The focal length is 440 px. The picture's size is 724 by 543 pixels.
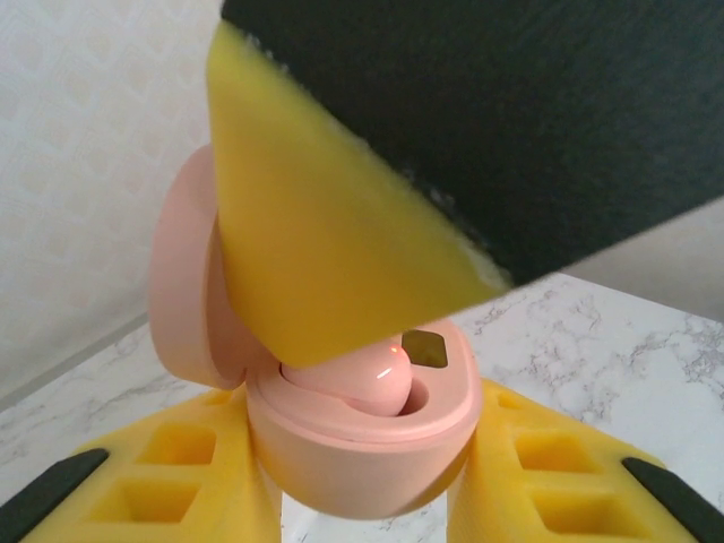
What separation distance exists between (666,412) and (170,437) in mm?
522

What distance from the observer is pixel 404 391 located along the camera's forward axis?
0.216 feet

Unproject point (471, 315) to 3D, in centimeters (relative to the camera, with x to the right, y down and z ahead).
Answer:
(14.4, 5.6, 56.9)

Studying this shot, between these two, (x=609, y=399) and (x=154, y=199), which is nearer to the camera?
(x=609, y=399)

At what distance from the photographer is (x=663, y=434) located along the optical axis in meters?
0.422

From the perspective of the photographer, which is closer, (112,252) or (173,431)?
(173,431)

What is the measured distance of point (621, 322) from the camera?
1.844 feet

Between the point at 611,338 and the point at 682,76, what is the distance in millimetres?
586

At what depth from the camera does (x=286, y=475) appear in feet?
0.207

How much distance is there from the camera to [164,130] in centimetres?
51.4

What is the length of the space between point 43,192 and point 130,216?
0.322 ft

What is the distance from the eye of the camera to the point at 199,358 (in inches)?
2.39

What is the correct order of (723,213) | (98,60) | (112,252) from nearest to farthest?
(98,60) < (112,252) < (723,213)

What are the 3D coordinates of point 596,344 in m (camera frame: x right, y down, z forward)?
(0.285, 0.088, 0.528)

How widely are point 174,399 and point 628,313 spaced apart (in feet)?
1.840

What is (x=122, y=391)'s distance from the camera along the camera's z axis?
17.73 inches

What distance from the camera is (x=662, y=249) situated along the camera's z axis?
2.082ft

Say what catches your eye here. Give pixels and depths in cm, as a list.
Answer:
- pink charging case (362, 447): 5.7 cm
- pink earbud (353, 379): 6.3 cm
